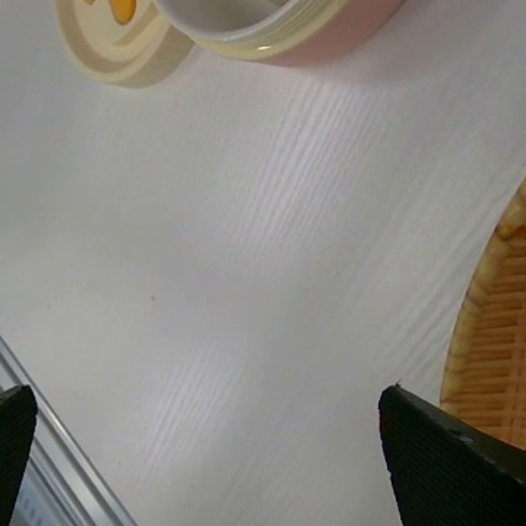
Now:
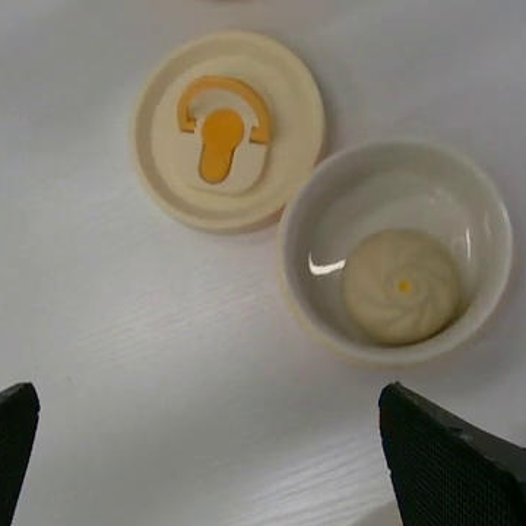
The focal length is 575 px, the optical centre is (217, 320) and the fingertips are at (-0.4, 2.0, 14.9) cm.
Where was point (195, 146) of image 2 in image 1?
[104, 3]
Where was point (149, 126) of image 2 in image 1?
[77, 24]
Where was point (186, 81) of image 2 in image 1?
out of view
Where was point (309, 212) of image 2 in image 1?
out of view
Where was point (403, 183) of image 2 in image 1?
out of view
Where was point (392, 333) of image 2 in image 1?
out of view
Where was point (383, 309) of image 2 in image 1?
out of view
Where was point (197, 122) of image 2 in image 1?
out of view
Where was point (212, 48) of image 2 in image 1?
out of view
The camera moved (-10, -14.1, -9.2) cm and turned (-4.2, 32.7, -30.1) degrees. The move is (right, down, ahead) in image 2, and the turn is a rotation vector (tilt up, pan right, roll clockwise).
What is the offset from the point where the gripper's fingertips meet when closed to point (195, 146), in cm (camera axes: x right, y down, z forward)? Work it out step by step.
In image 1: (104, 3)
Lens distortion: small
With the camera's turn undone = (104, 3) rotated by (4.2, -32.7, 30.1) degrees = (-52, -252)
Parallax in y = -252 - 146 = -398 px
Pixels from centre = -252 - 320 = -572 px
Depth = (focal length * move down - pixels from centre * move ahead) / parallax = (575 * (-14.1) - (-572) * (-9.2)) / (-398) = (-8107.5 - 5262.4) / (-398) = -13369.9 / (-398) = 33.6 cm
Right of the camera = (x - centre x) * depth / focal length = (195 - 217) * 33.6 / 575 = -1.3 cm
Down from the camera = (y - centre y) * depth / focal length = (146 - 320) * 33.6 / 575 = -10.2 cm
Offset = (right, down, depth) - fingertips = (-1.3, -10.2, 33.6) - (-0.4, 2.0, 14.9) = (-0.9, -12.2, 18.7) cm
Would the fingertips close on that exact spot? no
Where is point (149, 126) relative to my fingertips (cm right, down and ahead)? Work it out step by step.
In image 1: (77, 24)
Lens distortion: small
With the camera's turn undone = (77, 24) rotated by (4.2, -32.7, 30.1) degrees = (-101, -265)
Parallax in y = -265 - 126 = -391 px
Pixels from centre = -265 - 320 = -585 px
Depth = (focal length * move down - pixels from centre * move ahead) / parallax = (575 * (-14.1) - (-585) * (-9.2)) / (-391) = (-8107.5 - 5382) / (-391) = -13489.5 / (-391) = 34.5 cm
Right of the camera = (x - centre x) * depth / focal length = (149 - 217) * 34.5 / 575 = -4.1 cm
Down from the camera = (y - centre y) * depth / focal length = (126 - 320) * 34.5 / 575 = -11.6 cm
Offset = (right, down, depth) - fingertips = (-4.1, -11.6, 34.5) - (-0.4, 2.0, 14.9) = (-3.7, -13.6, 19.6) cm
Would the fingertips close on that exact spot? no
